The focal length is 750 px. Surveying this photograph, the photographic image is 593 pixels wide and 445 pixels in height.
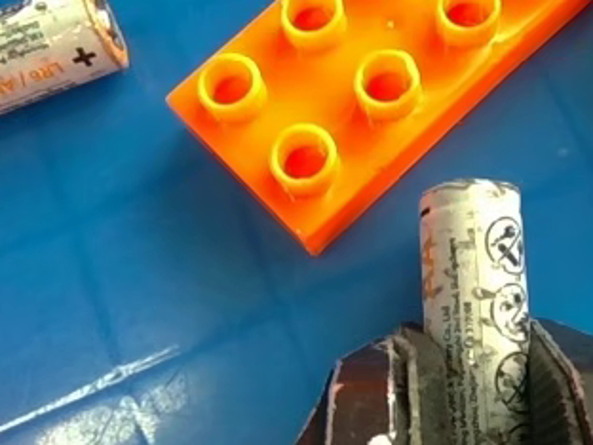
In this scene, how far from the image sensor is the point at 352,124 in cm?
10.4

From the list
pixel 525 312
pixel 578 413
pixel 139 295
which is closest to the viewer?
pixel 578 413

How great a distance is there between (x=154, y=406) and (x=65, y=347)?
0.016 meters

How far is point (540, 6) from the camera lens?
0.103m

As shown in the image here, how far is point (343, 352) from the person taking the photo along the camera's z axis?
0.103 metres

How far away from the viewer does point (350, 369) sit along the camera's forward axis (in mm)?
81

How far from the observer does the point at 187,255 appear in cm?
11.2

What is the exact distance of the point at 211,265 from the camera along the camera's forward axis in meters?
0.111

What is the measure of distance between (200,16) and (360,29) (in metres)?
0.031

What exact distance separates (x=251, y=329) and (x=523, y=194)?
43 mm

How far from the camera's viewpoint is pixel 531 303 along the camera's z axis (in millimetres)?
100

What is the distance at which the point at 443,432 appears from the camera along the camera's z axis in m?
0.074

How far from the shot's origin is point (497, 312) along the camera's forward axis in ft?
0.285

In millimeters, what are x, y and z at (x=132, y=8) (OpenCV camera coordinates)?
(-27, -35, 130)

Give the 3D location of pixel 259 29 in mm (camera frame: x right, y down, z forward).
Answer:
(-5, -28, 111)

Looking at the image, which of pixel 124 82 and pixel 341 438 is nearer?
pixel 341 438

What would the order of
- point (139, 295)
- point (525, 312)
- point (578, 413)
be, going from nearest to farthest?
point (578, 413)
point (525, 312)
point (139, 295)

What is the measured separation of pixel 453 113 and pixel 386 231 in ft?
0.063

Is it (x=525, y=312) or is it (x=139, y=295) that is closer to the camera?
(x=525, y=312)

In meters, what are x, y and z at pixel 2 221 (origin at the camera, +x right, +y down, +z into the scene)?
(-0.045, 0.000, 0.121)

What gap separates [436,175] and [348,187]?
0.015 metres

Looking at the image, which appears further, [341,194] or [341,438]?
[341,194]
